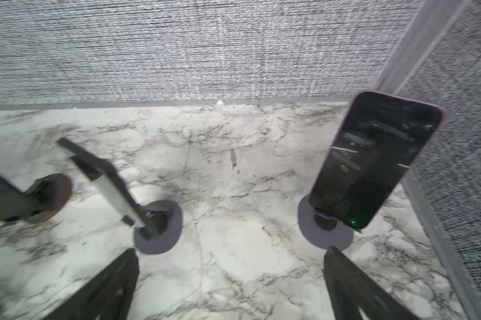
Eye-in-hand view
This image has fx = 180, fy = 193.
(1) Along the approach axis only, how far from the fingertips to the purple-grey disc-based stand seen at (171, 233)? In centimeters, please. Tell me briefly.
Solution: Around 15.1 centimetres forward.
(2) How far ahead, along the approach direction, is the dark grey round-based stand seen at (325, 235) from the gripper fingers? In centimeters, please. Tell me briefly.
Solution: Around 13.3 centimetres to go.
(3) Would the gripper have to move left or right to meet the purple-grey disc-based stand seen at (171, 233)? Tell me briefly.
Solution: Should be left.
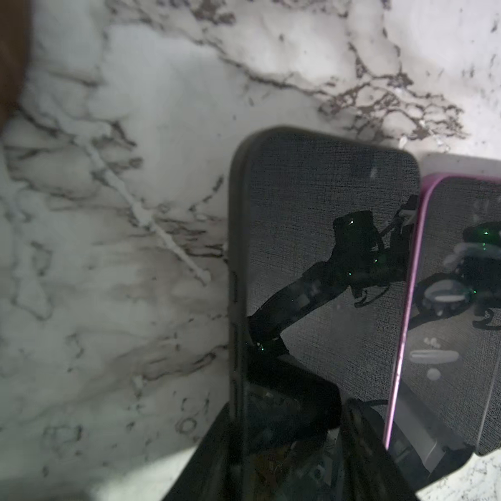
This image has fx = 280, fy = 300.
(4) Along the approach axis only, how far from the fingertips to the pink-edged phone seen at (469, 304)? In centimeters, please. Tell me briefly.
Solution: Around 3.8 centimetres forward.
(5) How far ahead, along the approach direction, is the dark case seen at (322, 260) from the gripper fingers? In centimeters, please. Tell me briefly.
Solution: Around 1.1 centimetres to go.
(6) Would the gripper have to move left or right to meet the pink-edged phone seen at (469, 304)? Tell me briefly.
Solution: Should be right.
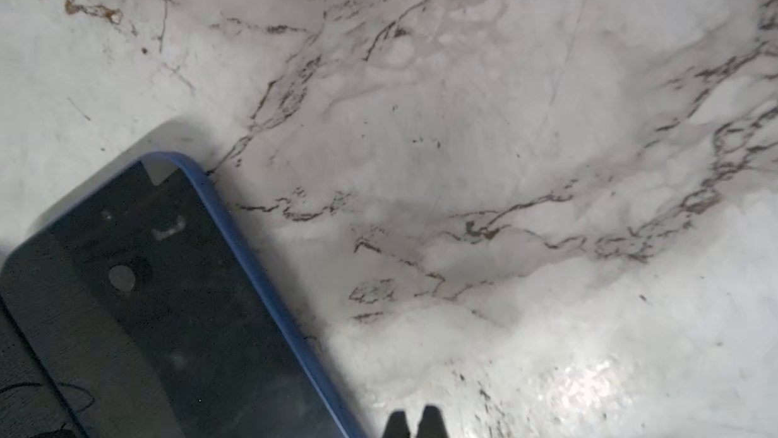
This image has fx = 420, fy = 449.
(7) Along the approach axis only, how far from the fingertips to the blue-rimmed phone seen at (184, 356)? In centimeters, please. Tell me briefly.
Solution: Around 2.9 centimetres forward.
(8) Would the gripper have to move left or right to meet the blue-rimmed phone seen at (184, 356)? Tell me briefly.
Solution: Should be left.
